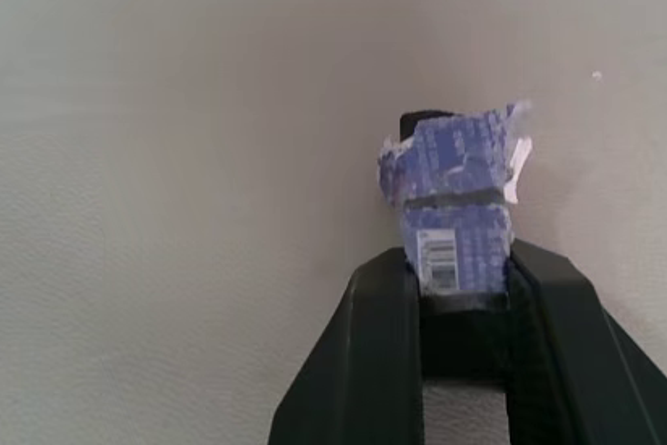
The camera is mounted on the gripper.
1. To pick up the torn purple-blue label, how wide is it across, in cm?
1.9
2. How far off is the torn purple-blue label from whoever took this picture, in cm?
9.3
